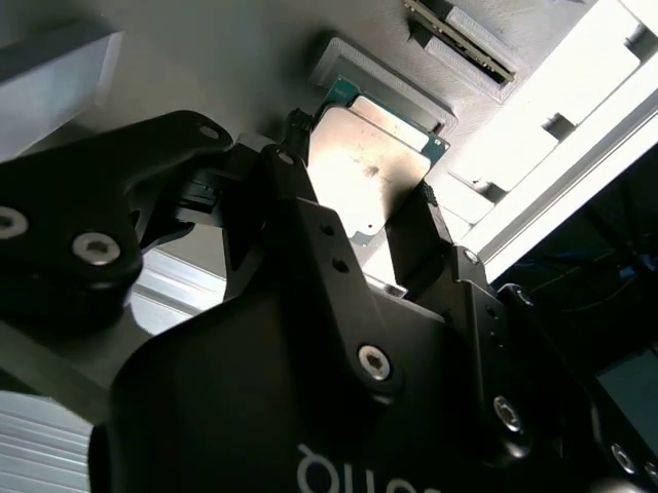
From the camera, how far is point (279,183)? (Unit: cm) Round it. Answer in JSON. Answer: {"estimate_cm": 10}
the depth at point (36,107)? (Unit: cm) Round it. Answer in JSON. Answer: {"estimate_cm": 12}
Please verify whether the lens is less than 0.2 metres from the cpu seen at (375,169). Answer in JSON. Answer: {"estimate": true}
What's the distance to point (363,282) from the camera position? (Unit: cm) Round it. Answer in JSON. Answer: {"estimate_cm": 8}
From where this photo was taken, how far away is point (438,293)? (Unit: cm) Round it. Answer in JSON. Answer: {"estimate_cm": 12}
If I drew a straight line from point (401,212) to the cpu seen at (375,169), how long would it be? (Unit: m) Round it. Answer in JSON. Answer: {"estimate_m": 0.02}
